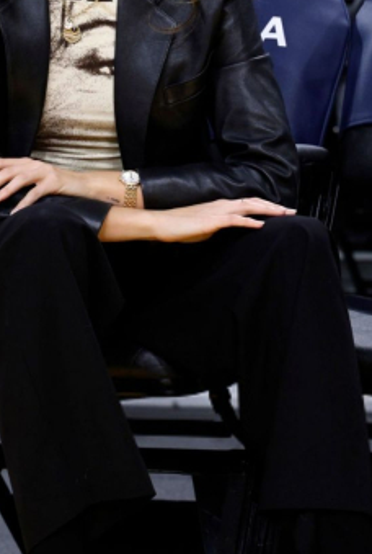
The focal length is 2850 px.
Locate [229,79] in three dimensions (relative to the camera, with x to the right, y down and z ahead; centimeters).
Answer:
(6, -26, 378)

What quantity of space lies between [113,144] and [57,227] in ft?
2.17

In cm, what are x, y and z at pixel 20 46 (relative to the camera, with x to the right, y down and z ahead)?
(-22, -30, 371)

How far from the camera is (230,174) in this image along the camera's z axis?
366cm

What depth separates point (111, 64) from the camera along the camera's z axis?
12.3 ft

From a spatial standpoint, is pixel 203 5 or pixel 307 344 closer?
pixel 307 344

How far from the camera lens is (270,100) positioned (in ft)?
12.4

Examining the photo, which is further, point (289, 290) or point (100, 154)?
point (100, 154)

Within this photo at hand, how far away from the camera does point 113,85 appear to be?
375cm

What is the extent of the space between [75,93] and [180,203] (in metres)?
0.25

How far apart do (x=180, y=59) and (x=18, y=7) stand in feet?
0.73

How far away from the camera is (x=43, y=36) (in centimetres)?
372

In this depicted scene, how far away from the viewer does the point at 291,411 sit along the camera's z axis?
10.3ft

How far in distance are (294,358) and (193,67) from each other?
0.72 m

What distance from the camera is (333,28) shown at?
457 cm

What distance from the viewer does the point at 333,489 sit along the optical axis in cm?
307

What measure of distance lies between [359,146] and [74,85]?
0.84 metres

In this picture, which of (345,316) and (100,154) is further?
(100,154)

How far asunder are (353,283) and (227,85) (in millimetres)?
2996

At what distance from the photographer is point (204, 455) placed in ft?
11.9

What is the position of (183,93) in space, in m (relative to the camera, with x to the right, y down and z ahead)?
(0.00, -0.24, 3.77)
